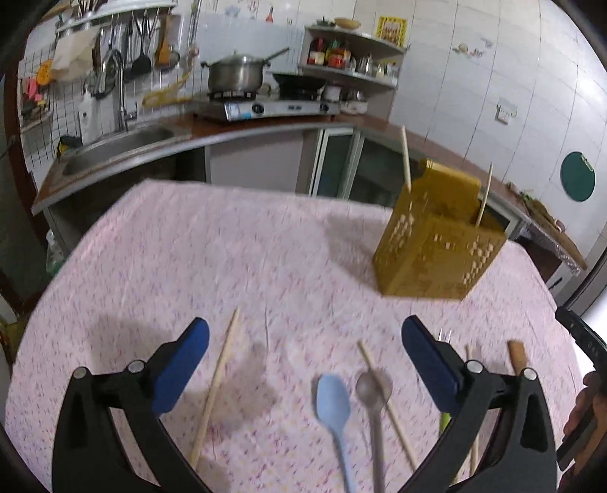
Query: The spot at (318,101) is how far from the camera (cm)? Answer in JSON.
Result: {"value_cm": 105.4}
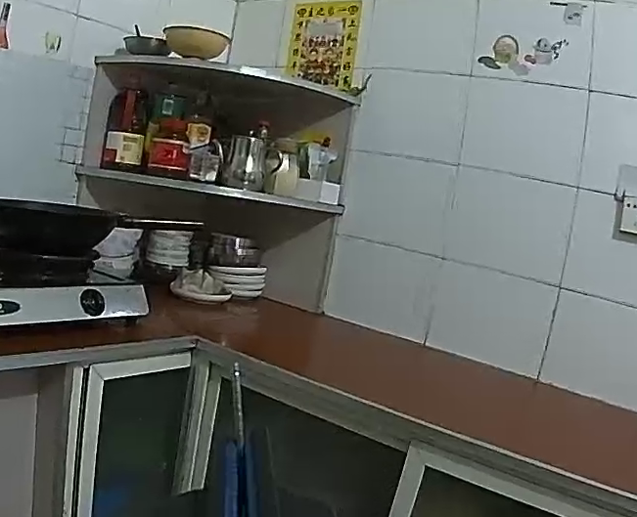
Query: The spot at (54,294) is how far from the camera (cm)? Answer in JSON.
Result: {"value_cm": 103.3}
